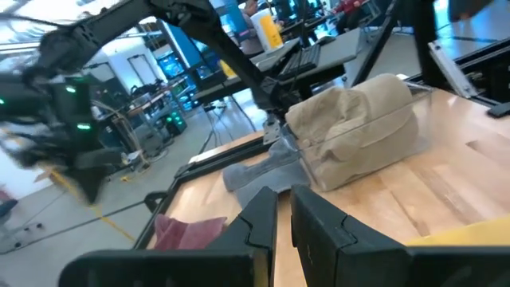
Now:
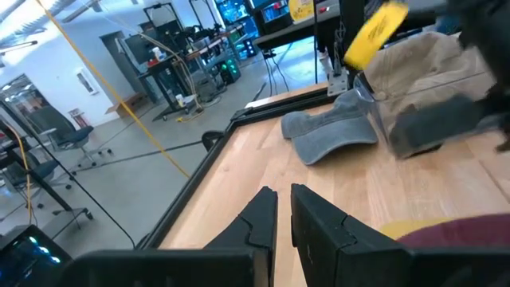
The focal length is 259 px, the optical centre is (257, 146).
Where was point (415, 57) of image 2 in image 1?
[327, 107]
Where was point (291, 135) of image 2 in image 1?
[233, 188]
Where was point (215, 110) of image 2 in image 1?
[163, 164]
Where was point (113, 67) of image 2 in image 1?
hidden
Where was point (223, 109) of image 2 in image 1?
[171, 163]
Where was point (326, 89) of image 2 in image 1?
[262, 138]
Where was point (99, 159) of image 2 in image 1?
[25, 236]
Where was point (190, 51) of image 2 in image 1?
[132, 107]
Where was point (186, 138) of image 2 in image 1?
[131, 198]
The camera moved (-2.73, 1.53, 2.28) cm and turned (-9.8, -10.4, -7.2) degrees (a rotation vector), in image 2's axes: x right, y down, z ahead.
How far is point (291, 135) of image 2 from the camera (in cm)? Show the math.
Match in image 1: (233, 188)
Lens distortion: small
With the camera's turn undone = (233, 188) rotated by (9.8, 10.4, 7.2) degrees = (278, 143)
Disparity in x = 278 - 291 = -13 px
Pixels from centre = 278 - 257 = 21 px
Depth = (focal length × move right - pixels from centre × move ahead) / disparity = (259 × (-2.73) - 21 × 2.28) / (-13) = (-707.07 - 47.88) / (-13) = -754.95 / (-13) = 58.1 cm
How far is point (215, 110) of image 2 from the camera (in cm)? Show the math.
Match in image 1: (163, 164)
Lens distortion: small
With the camera's turn undone = (163, 164) rotated by (9.8, 10.4, 7.2) degrees = (214, 111)
Disparity in x = 214 - 215 = -1 px, too small to triangulate
Estimated depth ≈ 417.5 cm
